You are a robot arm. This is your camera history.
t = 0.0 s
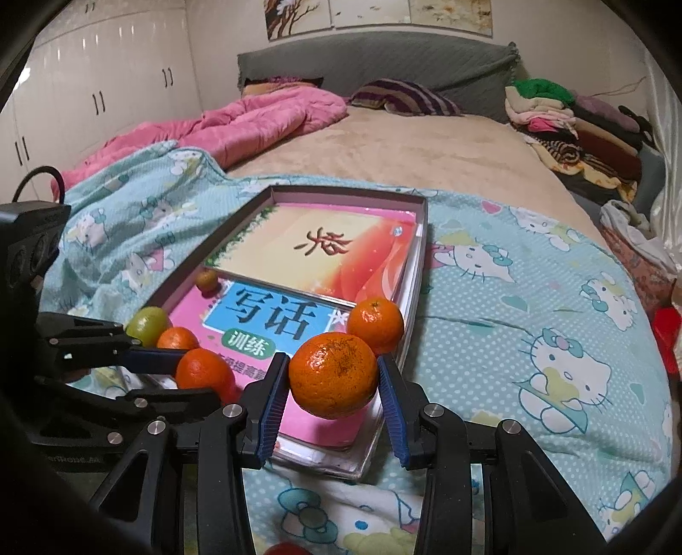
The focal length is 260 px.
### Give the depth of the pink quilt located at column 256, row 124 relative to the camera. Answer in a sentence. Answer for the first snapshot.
The estimated depth of the pink quilt located at column 256, row 124 from the camera is 64.9 cm.

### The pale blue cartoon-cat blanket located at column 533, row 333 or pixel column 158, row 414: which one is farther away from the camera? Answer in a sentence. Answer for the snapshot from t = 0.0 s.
From the camera's viewpoint, the farther of the pale blue cartoon-cat blanket located at column 533, row 333 and pixel column 158, row 414 is the pale blue cartoon-cat blanket located at column 533, row 333.

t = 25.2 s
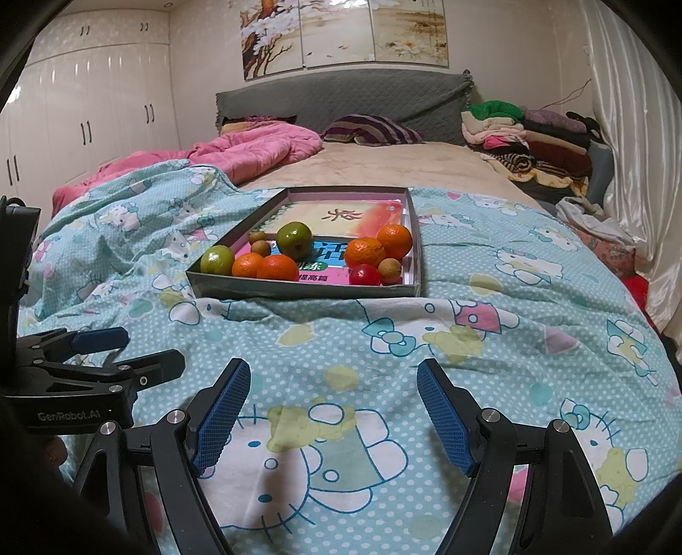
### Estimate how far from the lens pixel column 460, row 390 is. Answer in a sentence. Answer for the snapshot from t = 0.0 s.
The picture puts pixel column 460, row 390 at a depth of 15.4 cm.

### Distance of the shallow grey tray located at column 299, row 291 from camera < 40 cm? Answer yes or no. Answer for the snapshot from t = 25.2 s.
Yes

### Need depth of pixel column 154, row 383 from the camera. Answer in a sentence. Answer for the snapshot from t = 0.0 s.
The distance between the lens and pixel column 154, row 383 is 16.6 cm.

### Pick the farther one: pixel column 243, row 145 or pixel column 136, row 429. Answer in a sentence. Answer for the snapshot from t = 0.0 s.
Seen from the camera, of pixel column 243, row 145 and pixel column 136, row 429 the further one is pixel column 243, row 145.

